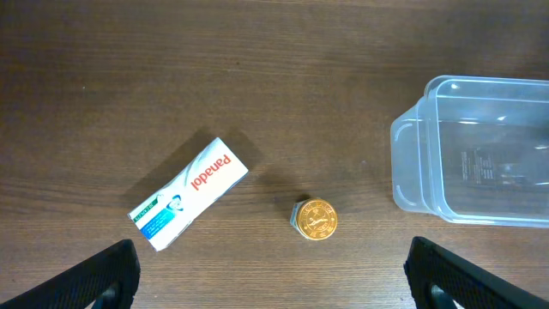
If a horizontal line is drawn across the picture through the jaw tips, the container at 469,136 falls above it.
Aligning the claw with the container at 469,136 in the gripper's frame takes 25 cm to the right and 6 cm down.
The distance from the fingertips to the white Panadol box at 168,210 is 21 cm.
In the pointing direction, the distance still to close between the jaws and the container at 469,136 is 25 cm.
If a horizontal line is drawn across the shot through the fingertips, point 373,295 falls below it.
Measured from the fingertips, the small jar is 18 cm away.
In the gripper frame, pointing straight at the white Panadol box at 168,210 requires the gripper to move down.
